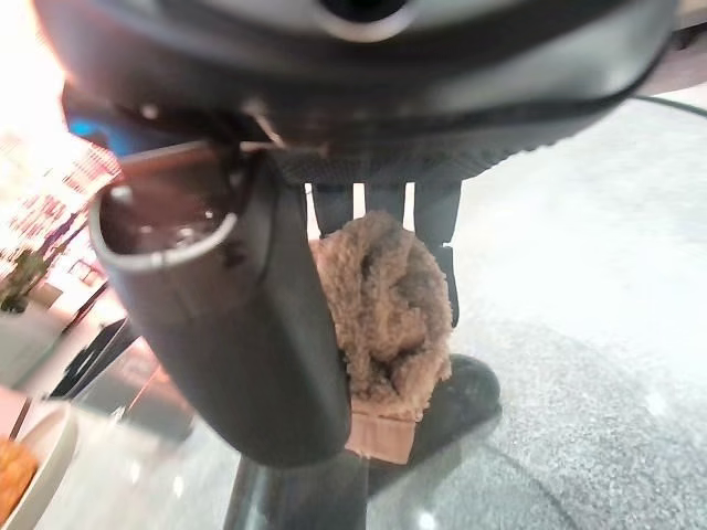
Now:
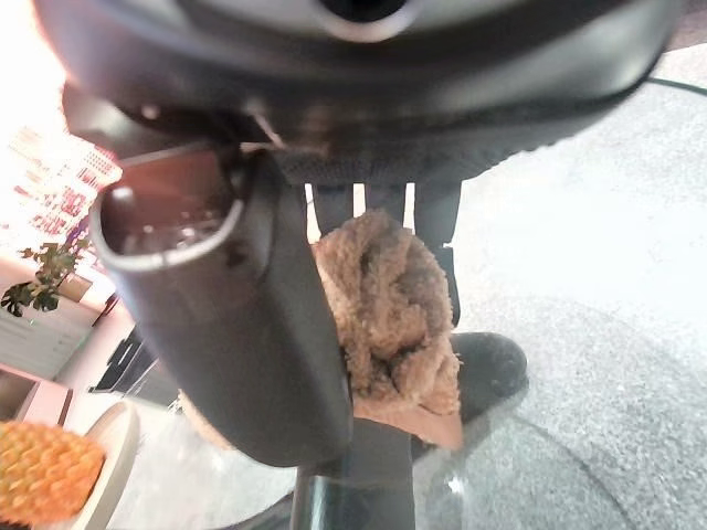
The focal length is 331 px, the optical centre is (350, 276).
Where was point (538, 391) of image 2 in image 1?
[511, 420]
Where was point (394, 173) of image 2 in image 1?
on the gripper
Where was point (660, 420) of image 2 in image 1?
[632, 454]
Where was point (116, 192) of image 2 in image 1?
on the gripper
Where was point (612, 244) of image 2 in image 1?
[587, 274]
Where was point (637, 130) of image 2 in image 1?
[612, 167]
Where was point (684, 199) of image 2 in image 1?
[656, 233]
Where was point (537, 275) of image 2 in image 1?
[513, 301]
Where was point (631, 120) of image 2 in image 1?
[606, 157]
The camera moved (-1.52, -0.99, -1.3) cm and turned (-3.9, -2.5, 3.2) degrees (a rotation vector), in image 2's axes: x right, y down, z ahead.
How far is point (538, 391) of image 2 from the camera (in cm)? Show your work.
In image 1: (511, 420)
Lens distortion: small
Without the rotation = (511, 420) rotated by (3.9, 2.5, -3.2) degrees = (532, 387)
Parallax in x = 532 − 538 = -6 px, too small to triangulate
Estimated depth ≈ 42.4 cm
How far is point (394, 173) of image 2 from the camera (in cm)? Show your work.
In image 1: it moves with the camera, so can't triangulate
Estimated depth ≈ 7.9 cm
